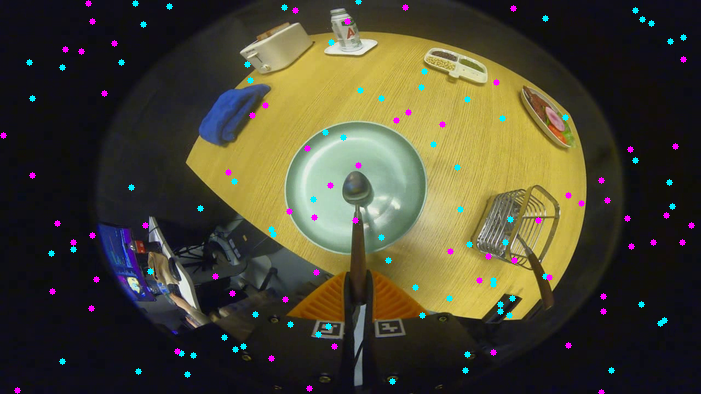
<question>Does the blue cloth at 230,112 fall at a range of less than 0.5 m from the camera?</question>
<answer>Yes.</answer>
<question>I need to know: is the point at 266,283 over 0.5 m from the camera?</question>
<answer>Yes.</answer>
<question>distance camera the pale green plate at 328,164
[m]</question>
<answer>0.271 m from the camera.</answer>
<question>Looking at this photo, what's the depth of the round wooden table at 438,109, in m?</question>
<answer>It's roughly 0.253 m from the lens.</answer>
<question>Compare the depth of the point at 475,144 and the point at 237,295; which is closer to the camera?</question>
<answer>The point at 475,144 sits closer.</answer>
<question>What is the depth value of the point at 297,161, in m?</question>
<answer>Its depth is about 0.264 m.</answer>
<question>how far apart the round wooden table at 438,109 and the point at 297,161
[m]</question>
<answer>Close to 0.266 m.</answer>
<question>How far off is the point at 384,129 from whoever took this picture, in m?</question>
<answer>Maybe 0.236 m.</answer>
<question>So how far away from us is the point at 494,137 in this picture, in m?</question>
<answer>That's 0.225 m.</answer>
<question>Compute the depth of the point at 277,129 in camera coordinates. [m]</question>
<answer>Its depth is about 0.312 m.</answer>
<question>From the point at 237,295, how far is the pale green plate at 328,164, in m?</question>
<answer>It's about 1.480 m.</answer>
